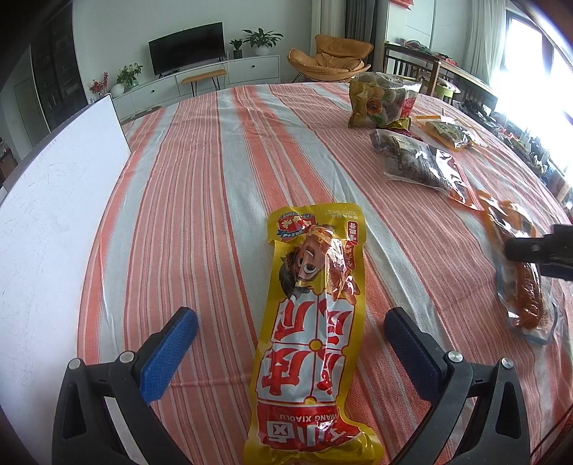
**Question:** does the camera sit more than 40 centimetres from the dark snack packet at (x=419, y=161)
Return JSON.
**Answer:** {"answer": false}

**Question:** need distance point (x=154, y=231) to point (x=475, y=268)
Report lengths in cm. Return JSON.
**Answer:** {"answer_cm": 25.7}

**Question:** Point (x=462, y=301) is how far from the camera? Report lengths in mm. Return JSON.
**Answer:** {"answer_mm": 114}

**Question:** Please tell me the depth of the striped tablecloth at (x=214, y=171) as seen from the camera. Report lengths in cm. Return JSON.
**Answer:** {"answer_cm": 19.4}

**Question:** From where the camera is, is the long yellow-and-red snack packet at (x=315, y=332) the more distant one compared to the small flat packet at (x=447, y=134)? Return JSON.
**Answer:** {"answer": false}

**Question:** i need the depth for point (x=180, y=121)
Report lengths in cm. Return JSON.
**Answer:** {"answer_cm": 29.1}

